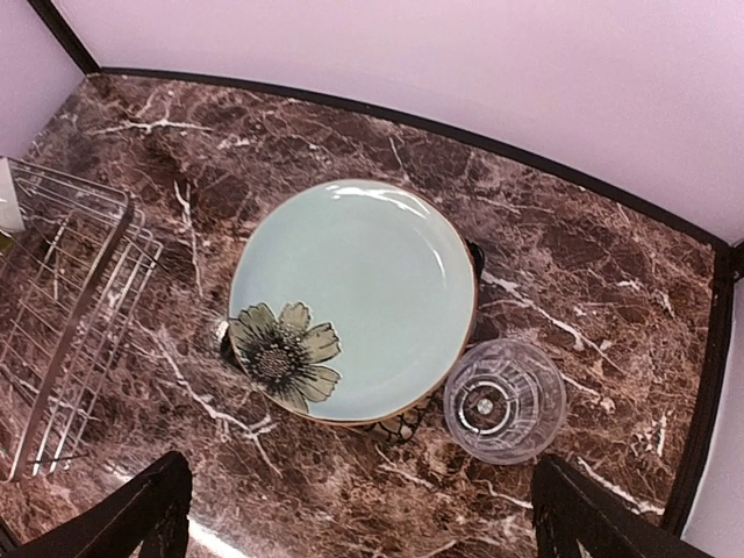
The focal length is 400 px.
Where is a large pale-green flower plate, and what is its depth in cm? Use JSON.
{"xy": [352, 295], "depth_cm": 31.3}
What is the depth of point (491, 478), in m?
0.298
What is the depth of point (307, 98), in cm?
49.9
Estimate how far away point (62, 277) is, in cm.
43.2
